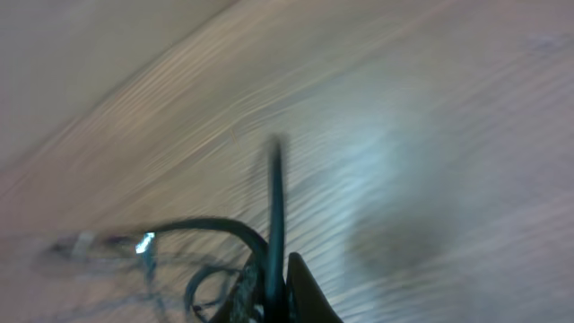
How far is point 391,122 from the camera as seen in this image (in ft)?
0.980

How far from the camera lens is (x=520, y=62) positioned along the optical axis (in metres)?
0.270

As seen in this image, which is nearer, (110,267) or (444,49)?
(444,49)

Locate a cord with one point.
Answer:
(274,197)

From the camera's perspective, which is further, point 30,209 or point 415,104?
point 30,209

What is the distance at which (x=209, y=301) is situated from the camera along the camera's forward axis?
0.331m

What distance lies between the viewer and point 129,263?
1.225ft

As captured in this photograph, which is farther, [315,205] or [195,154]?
[195,154]

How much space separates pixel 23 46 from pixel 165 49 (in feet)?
0.506

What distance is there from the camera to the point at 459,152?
27.5 centimetres

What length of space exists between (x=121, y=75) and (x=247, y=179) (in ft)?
0.839

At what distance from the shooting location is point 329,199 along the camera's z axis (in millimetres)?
306

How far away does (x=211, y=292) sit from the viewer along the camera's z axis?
332 mm

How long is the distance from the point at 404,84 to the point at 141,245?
368 mm

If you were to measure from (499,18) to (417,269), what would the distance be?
10.08 inches

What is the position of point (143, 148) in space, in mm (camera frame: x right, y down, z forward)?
(-193, -16, 397)

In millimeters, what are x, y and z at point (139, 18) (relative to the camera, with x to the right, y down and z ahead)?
(-178, -174, 354)

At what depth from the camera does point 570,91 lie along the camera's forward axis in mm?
255
